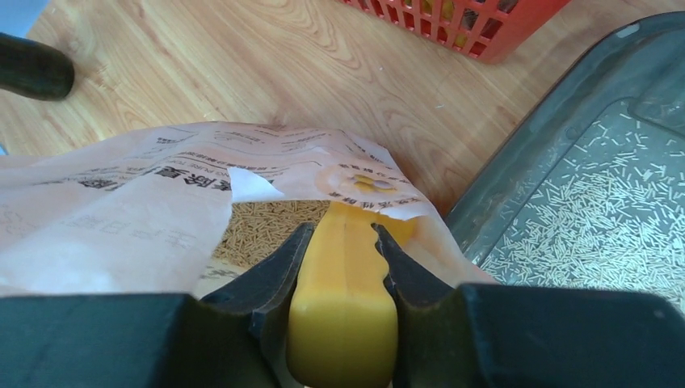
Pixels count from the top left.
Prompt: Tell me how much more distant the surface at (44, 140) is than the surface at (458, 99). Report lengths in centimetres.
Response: Roughly 12.1 cm

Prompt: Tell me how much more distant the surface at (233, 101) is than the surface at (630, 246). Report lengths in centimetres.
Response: Roughly 9.1 cm

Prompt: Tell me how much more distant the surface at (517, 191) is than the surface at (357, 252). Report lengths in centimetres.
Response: Roughly 10.9 cm

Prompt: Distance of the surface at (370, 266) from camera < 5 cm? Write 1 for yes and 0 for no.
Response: 0

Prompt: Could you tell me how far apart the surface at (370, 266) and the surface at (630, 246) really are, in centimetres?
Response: Roughly 28.3 cm

